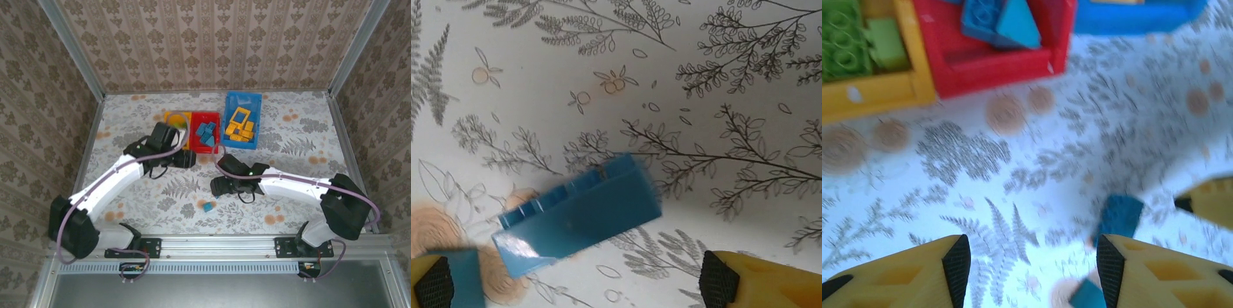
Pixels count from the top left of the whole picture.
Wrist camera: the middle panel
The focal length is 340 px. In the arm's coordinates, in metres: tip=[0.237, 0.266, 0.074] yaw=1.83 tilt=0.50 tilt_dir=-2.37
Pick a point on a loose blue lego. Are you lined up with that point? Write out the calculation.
Loose blue lego: at (582, 213)
Spot straight below the gripper: (596, 237)
Gap right in the picture ~ -0.005 m
Gap up in the picture ~ 0.009 m
Picture right, in the arm's axes = (cos(yaw), sin(yaw)) = (cos(1.83), sin(1.83)) = (-0.256, 0.967)
Picture up, in the arm's axes = (-sin(yaw), cos(yaw)) = (-0.967, -0.256)
Move = gap right * picture right + gap up * picture up = -0.005 * (-0.256, 0.967) + 0.009 * (-0.967, -0.256) = (-0.007, -0.007) m
Goal = tip + move = (0.237, 0.266) + (-0.007, -0.007) = (0.230, 0.259) m
Length of the move = sqrt((-0.007)**2 + (-0.007)**2) = 0.010 m
Lined up (within 0.02 m)? 0.010 < 0.02, so yes
